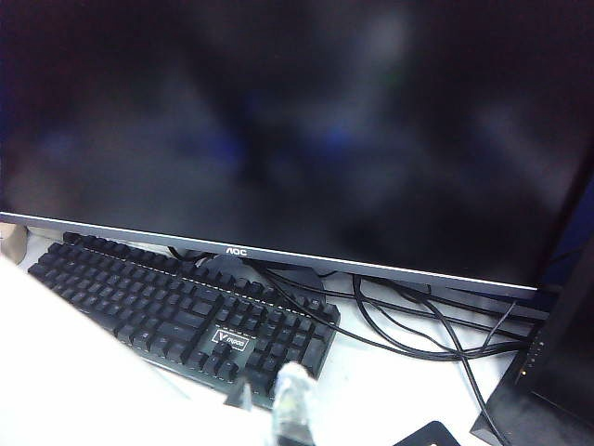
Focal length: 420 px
To put the black keyboard at (215, 327) where the monitor is, should it go right or left in the photo?
Answer:
right
Estimate the width of the black keyboard at (215, 327): is it above 0.2 m?
Answer:
nope
In the image, is the black keyboard at (215, 327) down or up with respect to the monitor?
Answer:
down
